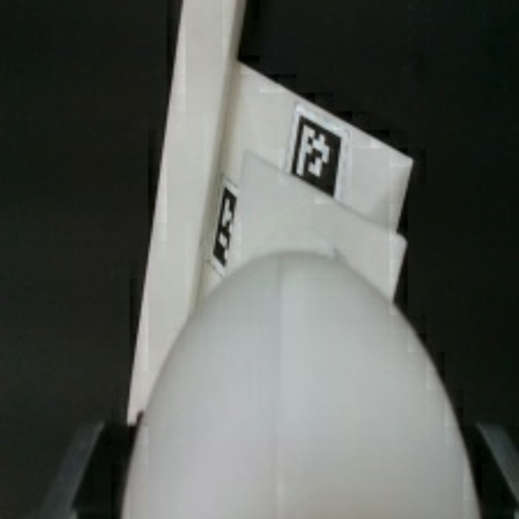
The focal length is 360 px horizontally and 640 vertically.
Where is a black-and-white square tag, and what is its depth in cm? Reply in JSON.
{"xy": [316, 151], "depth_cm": 16.4}
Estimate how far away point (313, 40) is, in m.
0.17
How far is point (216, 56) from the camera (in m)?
0.15
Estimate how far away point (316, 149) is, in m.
0.16
